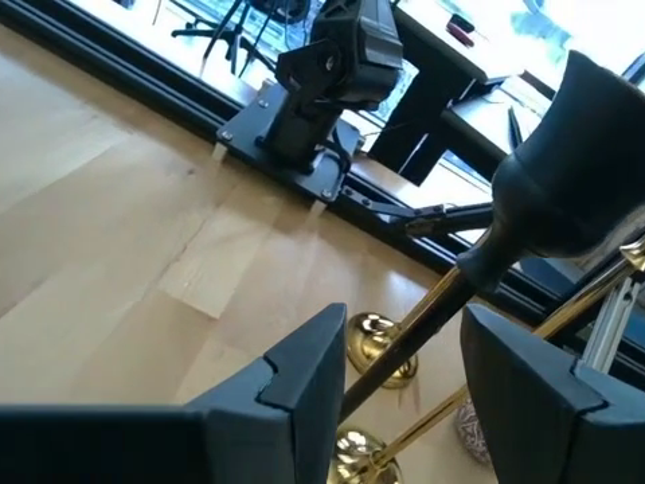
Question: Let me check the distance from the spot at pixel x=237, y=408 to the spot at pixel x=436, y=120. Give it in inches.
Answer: 31.5 inches

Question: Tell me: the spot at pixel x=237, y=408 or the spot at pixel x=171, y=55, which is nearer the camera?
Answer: the spot at pixel x=237, y=408

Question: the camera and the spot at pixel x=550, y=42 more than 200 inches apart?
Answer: no

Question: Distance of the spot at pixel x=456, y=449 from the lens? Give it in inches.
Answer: 12.1 inches

